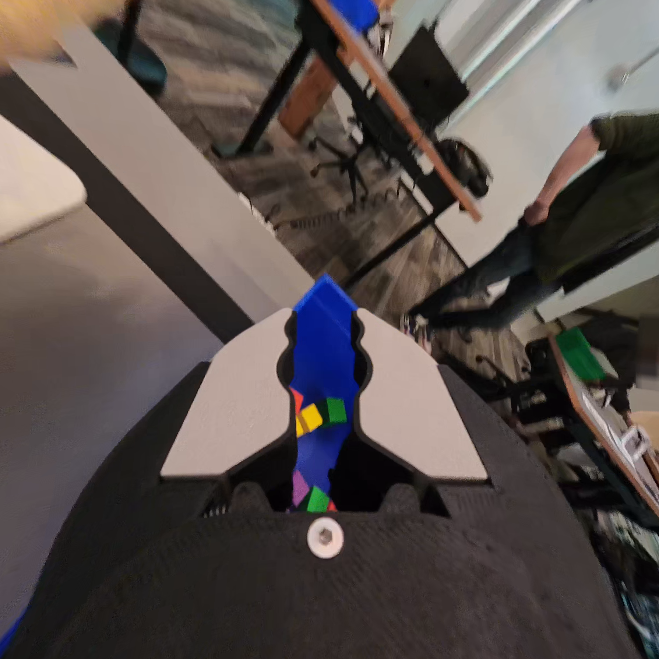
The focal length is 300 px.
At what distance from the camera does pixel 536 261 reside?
57.85 inches

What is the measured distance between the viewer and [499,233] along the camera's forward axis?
390.4 centimetres

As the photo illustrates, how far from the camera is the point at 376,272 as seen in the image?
232.7cm

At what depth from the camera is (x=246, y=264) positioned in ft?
1.183

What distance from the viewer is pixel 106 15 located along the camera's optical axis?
1430 millimetres

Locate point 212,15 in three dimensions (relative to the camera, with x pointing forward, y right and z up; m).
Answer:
(2.425, -0.962, 2.569)

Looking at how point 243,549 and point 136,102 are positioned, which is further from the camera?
point 136,102

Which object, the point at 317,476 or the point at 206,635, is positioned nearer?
the point at 206,635

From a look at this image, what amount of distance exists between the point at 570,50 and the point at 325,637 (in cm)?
455.2

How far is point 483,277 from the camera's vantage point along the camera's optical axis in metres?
1.669

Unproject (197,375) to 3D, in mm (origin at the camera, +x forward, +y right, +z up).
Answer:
(88, -40, -14)

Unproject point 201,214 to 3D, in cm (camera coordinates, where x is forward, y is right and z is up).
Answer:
(34.9, -15.2, 13.6)

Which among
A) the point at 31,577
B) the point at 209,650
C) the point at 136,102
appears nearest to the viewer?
the point at 209,650

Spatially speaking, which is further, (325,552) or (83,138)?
(83,138)

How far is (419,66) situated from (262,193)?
0.974m

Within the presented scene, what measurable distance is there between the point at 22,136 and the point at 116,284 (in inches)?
5.82

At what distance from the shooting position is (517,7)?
276.9 centimetres

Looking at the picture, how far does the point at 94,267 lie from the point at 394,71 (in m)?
1.543

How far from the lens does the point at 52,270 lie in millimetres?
221

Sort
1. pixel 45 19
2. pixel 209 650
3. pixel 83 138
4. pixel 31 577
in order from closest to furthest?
pixel 209 650 < pixel 45 19 < pixel 31 577 < pixel 83 138

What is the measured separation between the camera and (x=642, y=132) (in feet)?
3.607

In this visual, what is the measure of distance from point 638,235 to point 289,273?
63.87 inches

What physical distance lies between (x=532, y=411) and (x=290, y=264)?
2.471m
